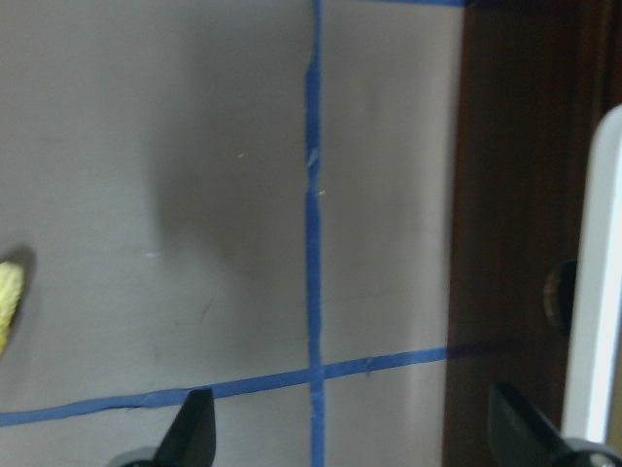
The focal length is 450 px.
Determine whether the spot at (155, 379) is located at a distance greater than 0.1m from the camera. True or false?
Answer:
true
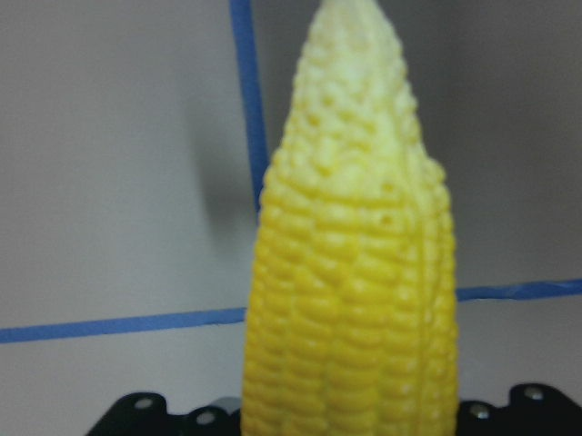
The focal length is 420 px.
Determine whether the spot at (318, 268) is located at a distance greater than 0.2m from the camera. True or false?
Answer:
false
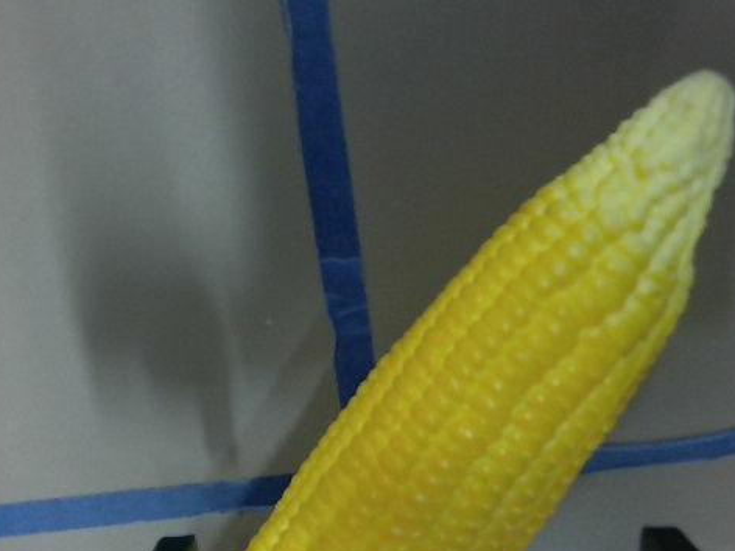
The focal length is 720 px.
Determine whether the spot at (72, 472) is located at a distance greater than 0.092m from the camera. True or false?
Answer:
true
